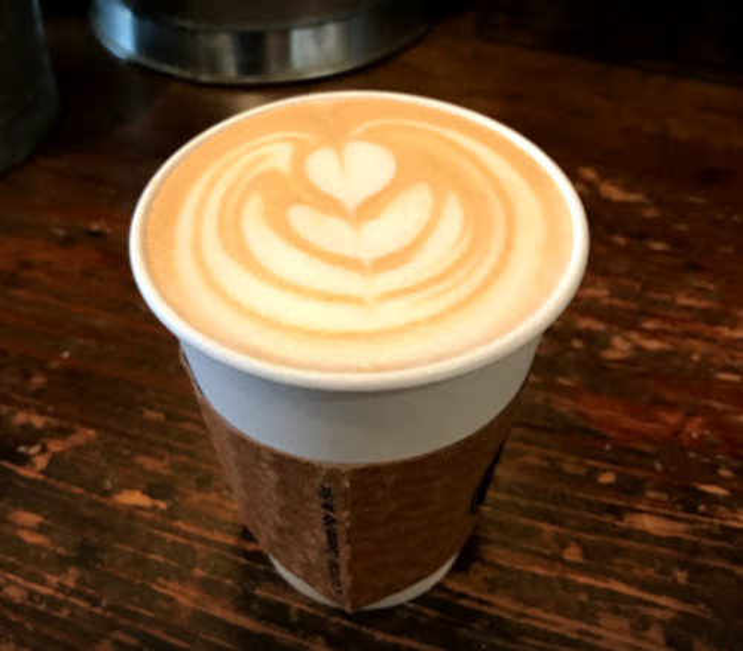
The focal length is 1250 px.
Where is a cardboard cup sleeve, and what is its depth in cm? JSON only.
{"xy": [360, 509], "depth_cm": 29.0}
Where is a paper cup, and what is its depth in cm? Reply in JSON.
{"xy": [363, 436], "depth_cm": 26.9}
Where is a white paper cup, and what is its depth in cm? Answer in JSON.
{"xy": [375, 394], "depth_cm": 25.7}
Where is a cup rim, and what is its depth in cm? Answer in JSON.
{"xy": [366, 376], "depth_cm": 24.9}
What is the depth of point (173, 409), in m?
0.390
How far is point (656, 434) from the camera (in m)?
0.383
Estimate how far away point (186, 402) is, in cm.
39.2
